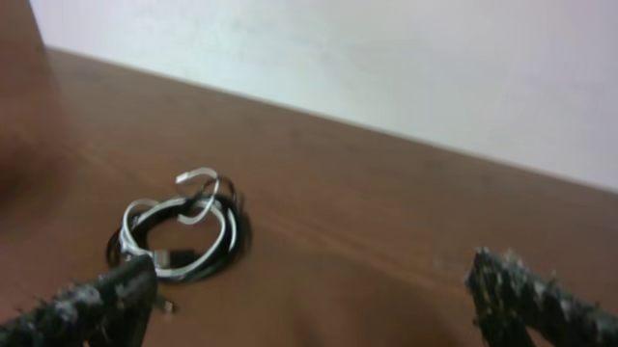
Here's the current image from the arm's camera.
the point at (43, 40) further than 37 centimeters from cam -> Yes.
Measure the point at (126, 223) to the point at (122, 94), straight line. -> 42.7 centimeters.
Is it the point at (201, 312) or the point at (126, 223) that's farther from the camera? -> The point at (126, 223).
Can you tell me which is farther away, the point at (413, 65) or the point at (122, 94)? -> The point at (122, 94).
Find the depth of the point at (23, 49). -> 80.6 centimeters.
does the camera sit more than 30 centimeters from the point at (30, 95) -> Yes.
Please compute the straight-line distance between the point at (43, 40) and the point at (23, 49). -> 6.2 centimeters.
